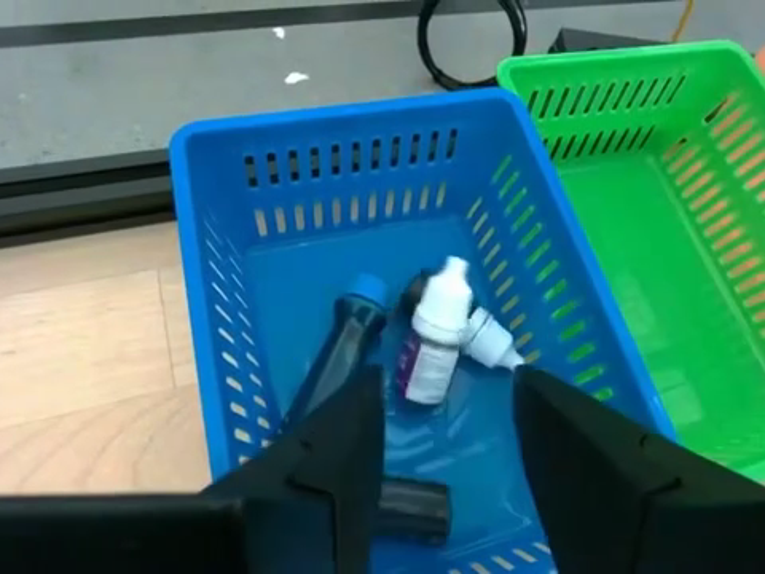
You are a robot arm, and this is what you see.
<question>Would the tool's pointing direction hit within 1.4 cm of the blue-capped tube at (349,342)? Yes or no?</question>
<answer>no</answer>
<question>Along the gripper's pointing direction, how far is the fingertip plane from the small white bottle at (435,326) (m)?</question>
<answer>0.054 m</answer>
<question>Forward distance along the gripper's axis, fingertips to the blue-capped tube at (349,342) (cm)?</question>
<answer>5.6 cm</answer>
